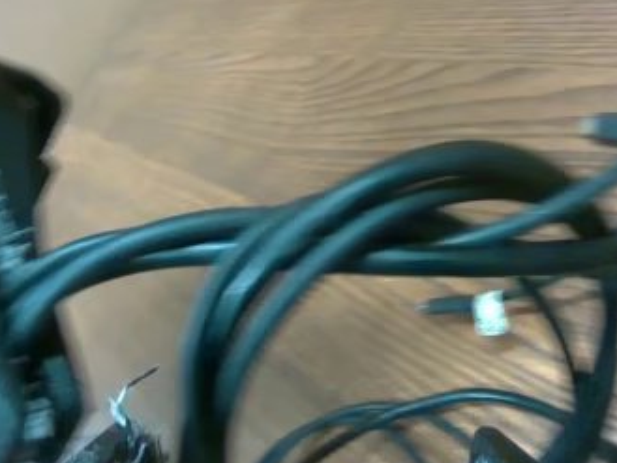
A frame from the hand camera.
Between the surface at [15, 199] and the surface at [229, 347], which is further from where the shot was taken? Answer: the surface at [15, 199]
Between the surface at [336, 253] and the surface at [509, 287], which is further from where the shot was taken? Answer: the surface at [509, 287]
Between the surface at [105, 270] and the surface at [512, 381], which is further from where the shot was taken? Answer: the surface at [512, 381]
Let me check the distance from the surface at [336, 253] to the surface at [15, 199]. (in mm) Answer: 64 mm
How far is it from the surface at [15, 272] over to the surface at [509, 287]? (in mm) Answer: 196 mm
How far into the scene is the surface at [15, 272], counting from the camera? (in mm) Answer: 101 mm
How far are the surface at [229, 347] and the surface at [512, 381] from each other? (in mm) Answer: 165 mm
